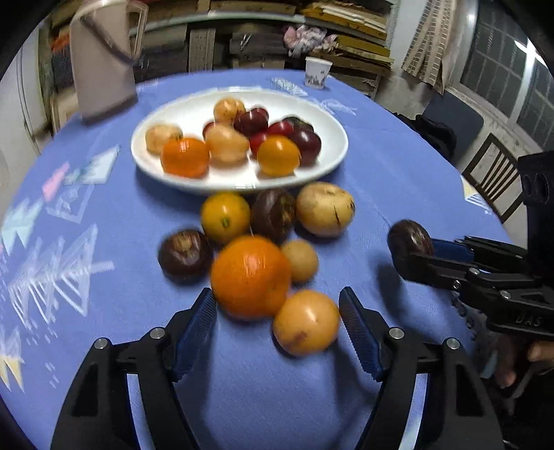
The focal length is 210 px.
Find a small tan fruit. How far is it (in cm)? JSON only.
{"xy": [300, 261], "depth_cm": 13.3}
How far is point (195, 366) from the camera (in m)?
0.105
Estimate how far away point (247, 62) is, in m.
1.023
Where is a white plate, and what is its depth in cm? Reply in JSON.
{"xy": [322, 114], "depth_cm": 26.6}
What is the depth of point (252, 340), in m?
0.121
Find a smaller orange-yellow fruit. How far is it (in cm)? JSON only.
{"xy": [306, 322], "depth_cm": 10.5}
